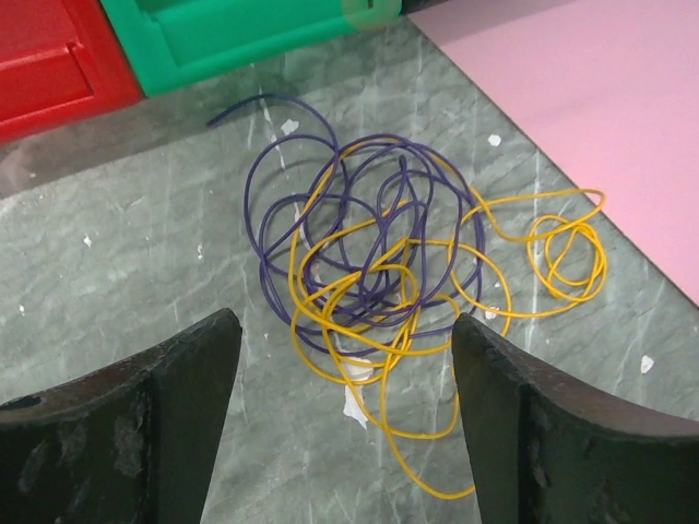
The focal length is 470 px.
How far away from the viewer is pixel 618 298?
0.270 metres

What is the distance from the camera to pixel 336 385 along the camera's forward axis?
9.04 inches

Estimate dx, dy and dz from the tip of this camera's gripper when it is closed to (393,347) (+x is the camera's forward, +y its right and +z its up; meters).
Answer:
(0.081, 0.023, -0.024)

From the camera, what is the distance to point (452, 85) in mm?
255

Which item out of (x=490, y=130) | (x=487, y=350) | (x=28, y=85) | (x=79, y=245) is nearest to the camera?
(x=487, y=350)

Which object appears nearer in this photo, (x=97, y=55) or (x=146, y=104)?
(x=97, y=55)

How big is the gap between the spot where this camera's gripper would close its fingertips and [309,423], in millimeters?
97

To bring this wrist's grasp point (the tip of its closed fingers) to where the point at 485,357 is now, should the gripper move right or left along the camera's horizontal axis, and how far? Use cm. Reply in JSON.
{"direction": "right", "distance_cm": 3.3}

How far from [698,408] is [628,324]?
2.85 inches

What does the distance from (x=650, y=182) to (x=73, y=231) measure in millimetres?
313

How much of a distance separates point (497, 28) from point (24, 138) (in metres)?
0.244

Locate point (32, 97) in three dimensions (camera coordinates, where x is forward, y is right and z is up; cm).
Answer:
(17.5, -11.6, 6.0)

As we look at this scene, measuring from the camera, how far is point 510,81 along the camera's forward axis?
0.262 m

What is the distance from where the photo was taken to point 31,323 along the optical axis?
202 mm

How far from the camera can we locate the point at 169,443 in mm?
97

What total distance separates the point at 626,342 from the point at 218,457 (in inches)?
9.12

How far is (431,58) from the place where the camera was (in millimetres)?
253

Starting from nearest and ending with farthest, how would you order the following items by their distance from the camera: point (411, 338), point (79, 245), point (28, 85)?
1. point (28, 85)
2. point (79, 245)
3. point (411, 338)

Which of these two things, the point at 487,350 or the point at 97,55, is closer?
the point at 487,350

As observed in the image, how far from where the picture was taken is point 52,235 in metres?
0.206

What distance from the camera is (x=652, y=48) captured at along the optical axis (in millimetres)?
287

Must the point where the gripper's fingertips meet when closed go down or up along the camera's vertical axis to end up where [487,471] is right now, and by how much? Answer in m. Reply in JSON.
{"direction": "down", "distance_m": 0.029}

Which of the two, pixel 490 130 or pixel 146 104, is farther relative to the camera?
pixel 490 130

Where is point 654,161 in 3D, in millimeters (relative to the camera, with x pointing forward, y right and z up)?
(281, 187, 62)

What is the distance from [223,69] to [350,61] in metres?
0.072

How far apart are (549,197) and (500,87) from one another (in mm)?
67

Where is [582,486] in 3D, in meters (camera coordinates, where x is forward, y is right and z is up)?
(0.061, 0.031, -0.030)
